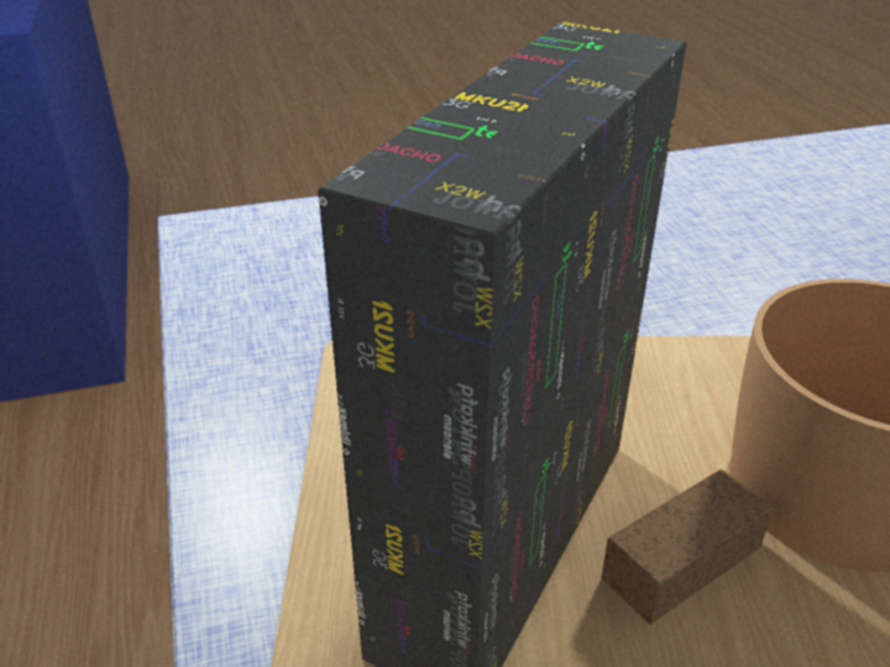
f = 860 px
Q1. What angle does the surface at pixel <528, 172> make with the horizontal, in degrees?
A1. 0

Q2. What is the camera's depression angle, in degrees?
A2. 36

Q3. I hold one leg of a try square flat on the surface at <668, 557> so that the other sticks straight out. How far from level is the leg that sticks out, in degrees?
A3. 90

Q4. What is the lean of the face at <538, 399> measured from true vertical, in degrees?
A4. 0

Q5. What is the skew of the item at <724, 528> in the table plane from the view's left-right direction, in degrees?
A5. 35

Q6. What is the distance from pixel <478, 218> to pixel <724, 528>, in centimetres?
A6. 27.4

